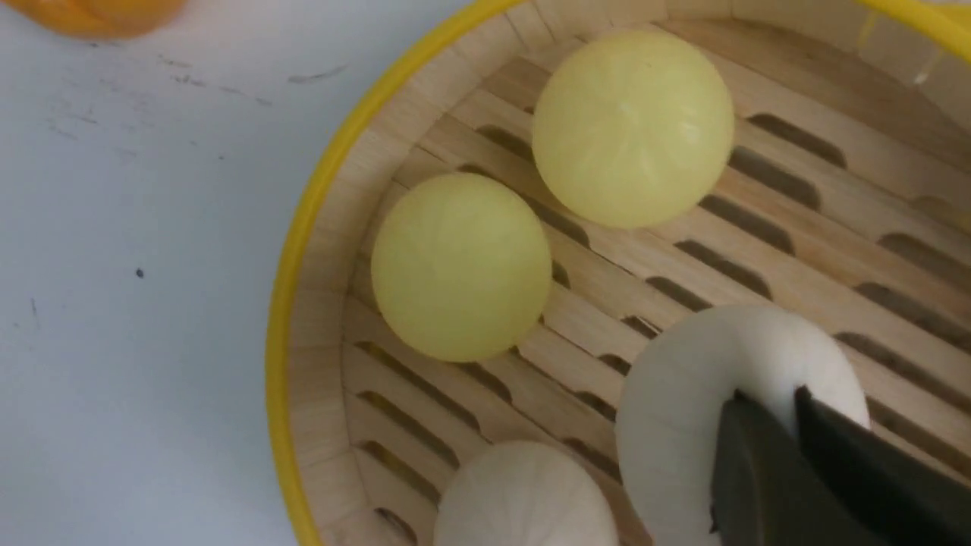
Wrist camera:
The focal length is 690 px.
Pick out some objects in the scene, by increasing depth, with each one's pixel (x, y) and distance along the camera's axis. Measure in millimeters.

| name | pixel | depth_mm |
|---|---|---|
| yellow bun | [634, 129] | 182 |
| yellow bun | [461, 265] | 195 |
| bamboo steamer basket | [843, 203] | 198 |

